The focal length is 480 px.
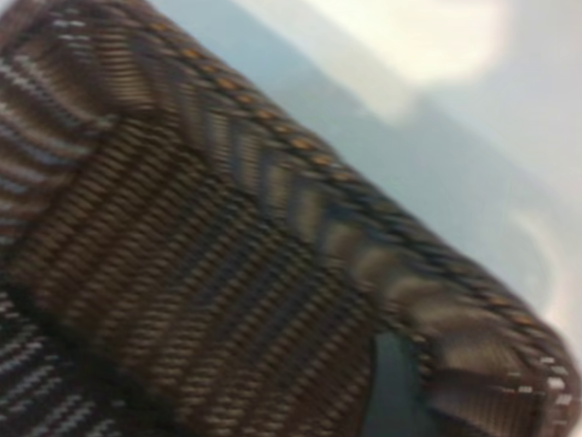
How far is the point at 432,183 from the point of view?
32.6cm

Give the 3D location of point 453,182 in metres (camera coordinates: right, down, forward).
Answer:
(0.109, -0.024, 0.326)

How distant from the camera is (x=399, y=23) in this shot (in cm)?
33.7

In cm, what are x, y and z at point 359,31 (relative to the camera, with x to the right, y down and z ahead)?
(4.7, -13.0, 33.6)

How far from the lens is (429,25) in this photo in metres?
0.34

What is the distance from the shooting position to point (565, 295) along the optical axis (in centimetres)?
31.9

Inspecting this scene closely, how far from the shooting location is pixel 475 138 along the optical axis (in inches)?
12.90

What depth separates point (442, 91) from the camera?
1.086 ft

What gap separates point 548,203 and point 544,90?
77 mm

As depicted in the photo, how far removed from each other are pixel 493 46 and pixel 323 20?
11.8 cm

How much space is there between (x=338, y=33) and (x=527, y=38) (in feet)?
0.43

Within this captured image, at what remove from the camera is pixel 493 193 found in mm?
325

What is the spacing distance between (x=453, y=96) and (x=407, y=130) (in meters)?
0.04

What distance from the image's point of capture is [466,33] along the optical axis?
0.34 m

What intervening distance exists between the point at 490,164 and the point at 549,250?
0.07 metres

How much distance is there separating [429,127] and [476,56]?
0.06m

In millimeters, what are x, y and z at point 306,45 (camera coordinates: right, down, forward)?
(10, -120, 335)

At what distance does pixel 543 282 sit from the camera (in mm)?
320
